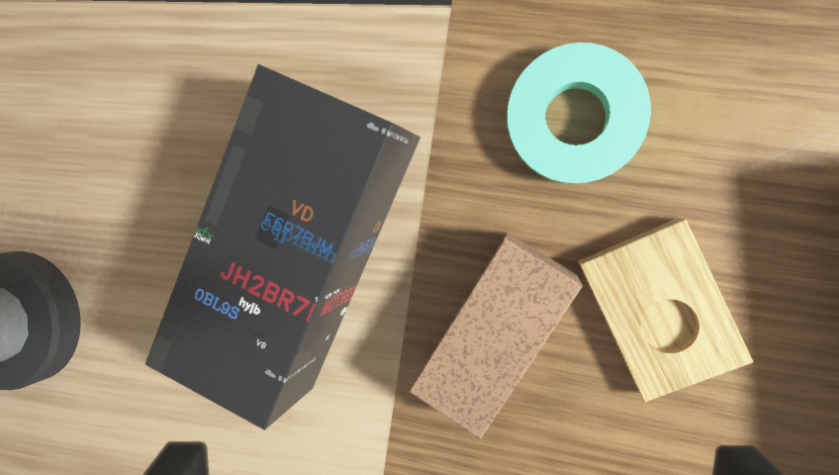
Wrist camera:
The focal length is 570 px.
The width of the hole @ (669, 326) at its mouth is 2.8 cm.
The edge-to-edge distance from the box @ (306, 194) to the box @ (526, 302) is 5.6 cm.
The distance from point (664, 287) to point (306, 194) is 18.6 cm.
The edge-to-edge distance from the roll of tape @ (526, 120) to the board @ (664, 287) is 3.6 cm.
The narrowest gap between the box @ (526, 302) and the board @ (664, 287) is 0.3 cm.
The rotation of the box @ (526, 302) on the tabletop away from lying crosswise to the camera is 59 deg.
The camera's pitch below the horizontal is 78 deg.
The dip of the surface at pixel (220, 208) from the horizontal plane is 0 deg.
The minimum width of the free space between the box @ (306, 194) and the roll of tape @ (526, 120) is 5.0 cm.
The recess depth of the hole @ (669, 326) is 0.7 cm.
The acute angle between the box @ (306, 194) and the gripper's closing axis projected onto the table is 67 deg.
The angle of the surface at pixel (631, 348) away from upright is 90 deg.
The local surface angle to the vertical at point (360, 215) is 0 deg.
